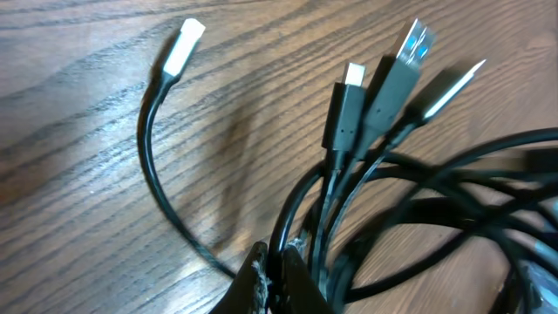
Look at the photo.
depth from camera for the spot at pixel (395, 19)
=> about 9.9 inches
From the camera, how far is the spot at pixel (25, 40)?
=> about 4.2 inches
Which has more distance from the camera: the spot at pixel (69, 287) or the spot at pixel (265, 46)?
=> the spot at pixel (265, 46)
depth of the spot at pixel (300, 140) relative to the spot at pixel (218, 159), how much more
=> about 1.4 inches
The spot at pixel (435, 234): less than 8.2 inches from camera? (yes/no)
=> no
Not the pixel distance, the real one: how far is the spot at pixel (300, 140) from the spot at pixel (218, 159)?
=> about 2.4 inches
